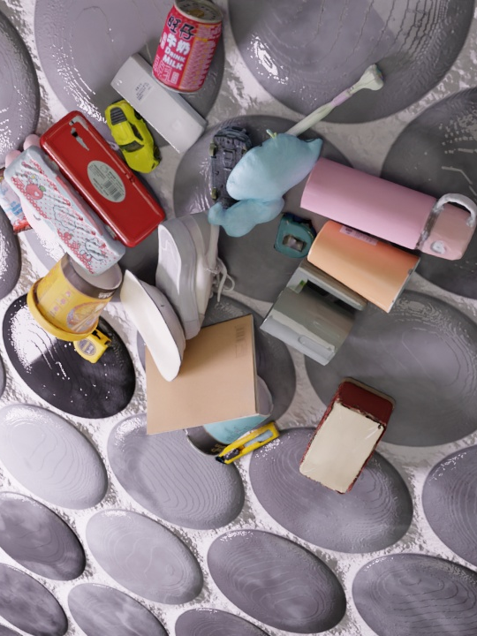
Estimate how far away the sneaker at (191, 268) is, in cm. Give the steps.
Opposite edges: (193, 214), (186, 339)
True size across the line of sight ≈ 17.8 cm
Size in pixels = sqrt((193 - 186)^2 + (339 - 214)^2) = 125 px
Focal length ≈ 810 px
Depth = focal length * true size / size in pixels = 810 * 17.8 / 125 = 115.3 cm
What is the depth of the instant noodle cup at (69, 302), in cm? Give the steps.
Opposite edges: (115, 263), (70, 341)
True size across the line of sight ≈ 13.7 cm
Size in pixels = sqrt((115 - 70)^2 + (341 - 263)^2) = 90 px
Depth = focal length * true size / size in pixels = 810 * 13.7 / 90 = 123.3 cm
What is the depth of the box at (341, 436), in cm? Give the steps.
Opposite edges: (374, 390), (322, 485)
True size across the line of sight ≈ 15.9 cm
Size in pixels = sqrt((374 - 322)^2 + (485 - 390)^2) = 108 px
Depth = focal length * true size / size in pixels = 810 * 15.9 / 108 = 119.2 cm
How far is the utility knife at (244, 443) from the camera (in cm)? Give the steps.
Opposite edges: (216, 459), (277, 427)
True size across the line of sight ≈ 11.3 cm
Size in pixels = sqrt((277 - 216)^2 + (459 - 427)^2) = 69 px
Depth = focal length * true size / size in pixels = 810 * 11.3 / 69 = 132.7 cm
